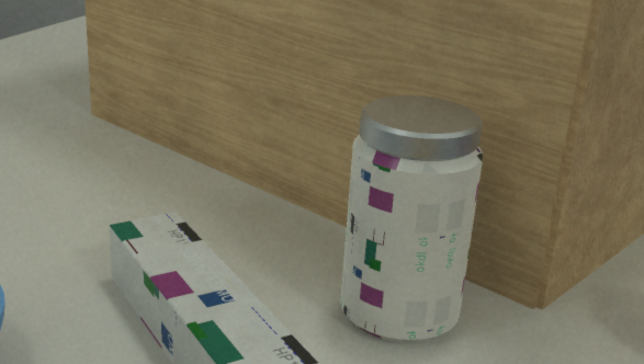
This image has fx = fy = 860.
Need depth of pixel column 350, row 256 from the camera. Answer in millimetres. 482
Need depth of the jar located at column 410, row 216 from the camera. Answer in millimetres. 448
Need depth of the box located at column 218, row 337 from the camera. Answer in millimetres. 414
Need depth of pixel column 232, row 154 from the camera. Answer in millimetres. 677
Need depth of pixel column 574, row 188 from the camera. Answer in millimetres. 505
Need depth of pixel column 357, row 132 from the camera. Answer in millimetres. 584
Compute the depth of pixel column 304, row 359 in camera coordinates. Answer in millimetres. 402
Pick the nearer of pixel column 301, row 9 and pixel column 81, row 81. pixel column 301, row 9
